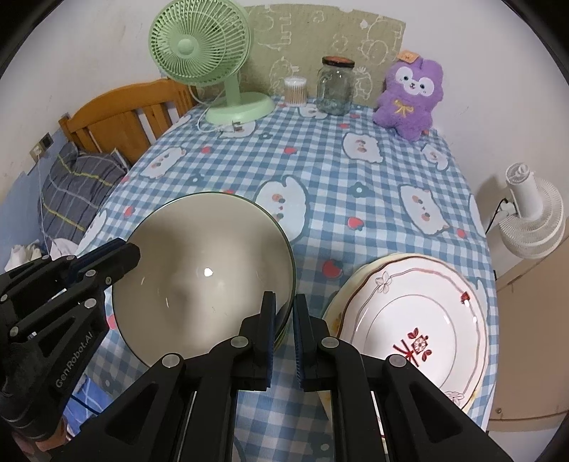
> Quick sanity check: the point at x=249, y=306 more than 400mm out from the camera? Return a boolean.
false
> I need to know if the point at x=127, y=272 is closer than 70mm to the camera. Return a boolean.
false
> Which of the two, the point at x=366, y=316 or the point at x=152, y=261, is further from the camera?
point at x=366, y=316
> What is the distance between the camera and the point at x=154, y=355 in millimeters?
118
